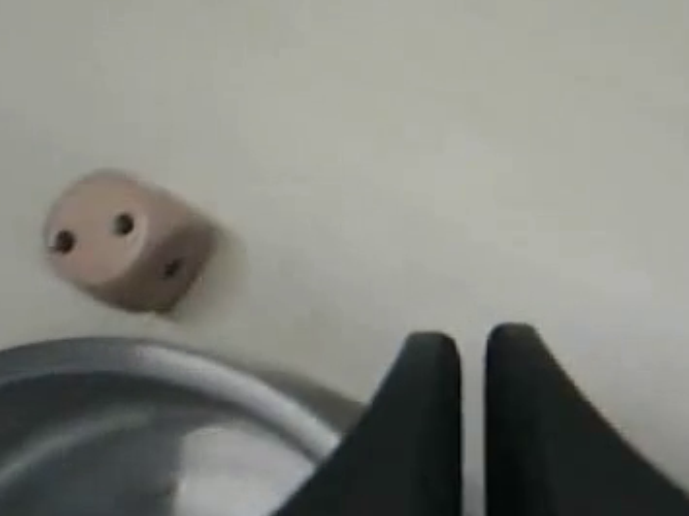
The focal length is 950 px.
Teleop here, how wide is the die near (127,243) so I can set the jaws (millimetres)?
39 mm
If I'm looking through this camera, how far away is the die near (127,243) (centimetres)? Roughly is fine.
23 cm
